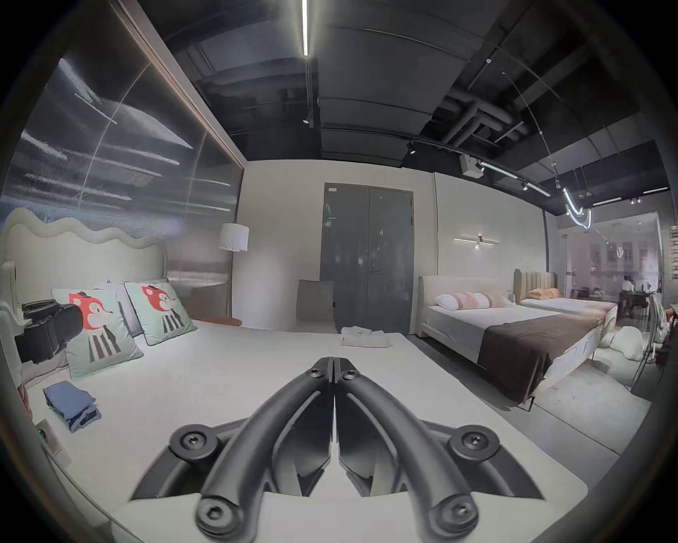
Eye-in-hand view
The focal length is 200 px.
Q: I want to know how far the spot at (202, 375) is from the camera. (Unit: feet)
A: Approximately 2.0 feet
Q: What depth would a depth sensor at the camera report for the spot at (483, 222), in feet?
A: Approximately 10.2 feet
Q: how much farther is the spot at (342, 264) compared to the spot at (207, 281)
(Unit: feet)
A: Approximately 2.6 feet
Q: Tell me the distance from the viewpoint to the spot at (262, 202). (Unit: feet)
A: Approximately 9.5 feet
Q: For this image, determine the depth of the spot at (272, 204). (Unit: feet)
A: Approximately 9.5 feet
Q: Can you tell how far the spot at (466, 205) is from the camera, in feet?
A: Approximately 10.2 feet
